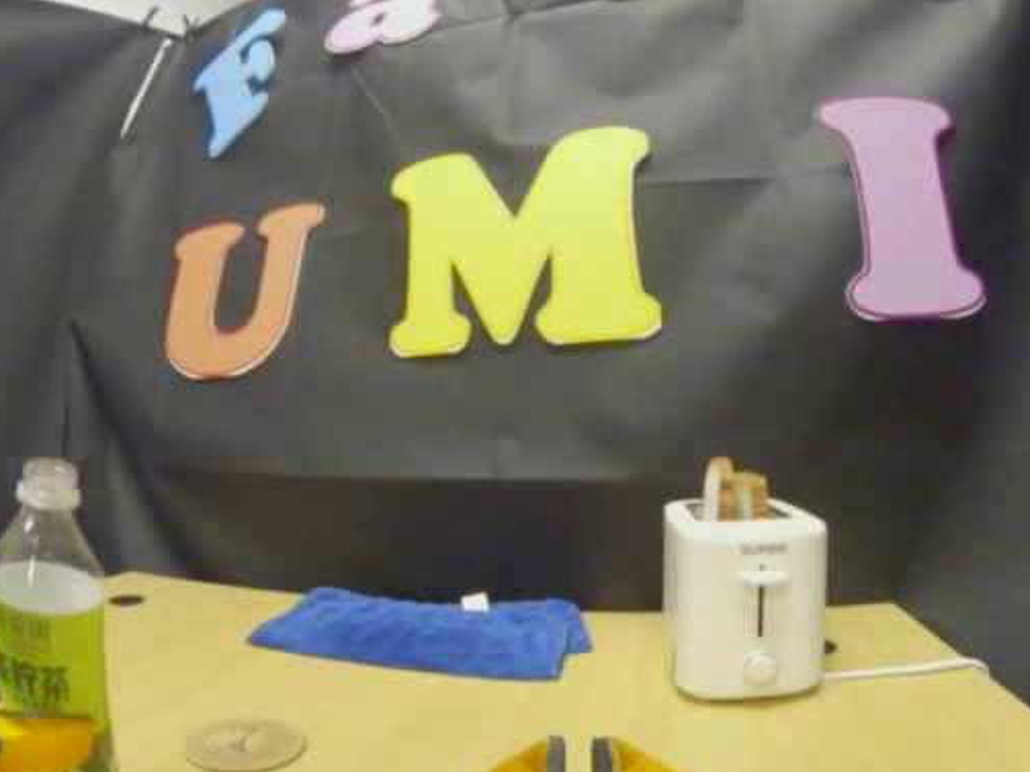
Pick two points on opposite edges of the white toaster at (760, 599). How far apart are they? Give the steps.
Actual size ~ 12.9 cm
Edge pixels: (664, 599), (824, 599)
Size in the image = 824 - 664 = 160 px
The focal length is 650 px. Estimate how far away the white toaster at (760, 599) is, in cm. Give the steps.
Distance = focal length * actual size / size in the image = 650 * 12.9 / 160 = 52.4 cm
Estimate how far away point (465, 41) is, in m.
0.816
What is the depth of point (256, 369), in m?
0.870
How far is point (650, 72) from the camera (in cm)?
73.4
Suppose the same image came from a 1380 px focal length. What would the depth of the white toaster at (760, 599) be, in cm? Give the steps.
Distance = focal length * actual size / size in the image = 1380 * 12.9 / 160 = 111.3 cm
